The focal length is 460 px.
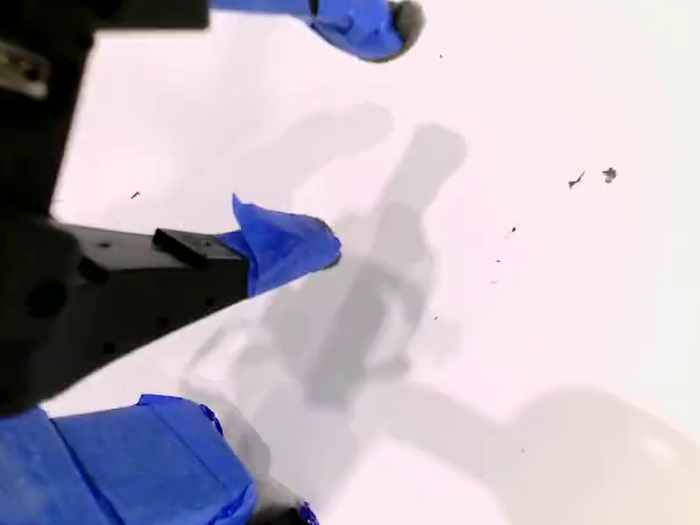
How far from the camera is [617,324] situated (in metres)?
0.134

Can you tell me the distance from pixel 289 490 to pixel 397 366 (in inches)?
2.69

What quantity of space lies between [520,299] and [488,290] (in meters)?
0.010

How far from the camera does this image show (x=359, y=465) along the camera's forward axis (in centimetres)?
16.5

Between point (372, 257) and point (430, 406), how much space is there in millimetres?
56

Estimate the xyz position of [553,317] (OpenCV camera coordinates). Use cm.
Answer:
(6.3, 1.7, 14.1)

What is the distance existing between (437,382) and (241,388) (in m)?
0.080

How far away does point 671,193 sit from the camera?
5.13 inches

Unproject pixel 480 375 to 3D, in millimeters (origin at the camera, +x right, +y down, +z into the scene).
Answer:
(43, 37, 149)

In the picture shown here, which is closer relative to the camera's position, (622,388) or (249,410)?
(622,388)

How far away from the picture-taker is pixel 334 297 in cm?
17.1

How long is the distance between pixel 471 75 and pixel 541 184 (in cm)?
4.4

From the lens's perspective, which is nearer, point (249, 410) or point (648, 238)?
point (648, 238)

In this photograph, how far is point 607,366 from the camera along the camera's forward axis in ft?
0.440

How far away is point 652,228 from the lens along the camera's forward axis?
0.132 metres

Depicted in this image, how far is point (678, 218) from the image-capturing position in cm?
12.9

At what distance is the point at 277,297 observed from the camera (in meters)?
0.179

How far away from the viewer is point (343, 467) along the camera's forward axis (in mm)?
167

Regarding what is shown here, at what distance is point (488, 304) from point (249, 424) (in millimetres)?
105

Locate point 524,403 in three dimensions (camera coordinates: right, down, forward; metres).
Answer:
(0.055, 0.045, 0.143)
